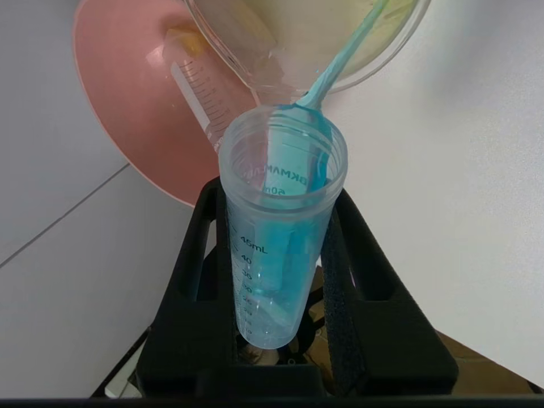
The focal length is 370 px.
1. Give me the difference in range between the spot at (24, 101) and the spot at (539, 98), the first being farther. In cm, please. Round it.
8
2. how far away is the spot at (100, 55) from the camera in this shot
In cm, please. Round it.
23
3. Give the 3D distance separating the spot at (100, 55) and the spot at (109, 237). In cm, please. Round it.
28
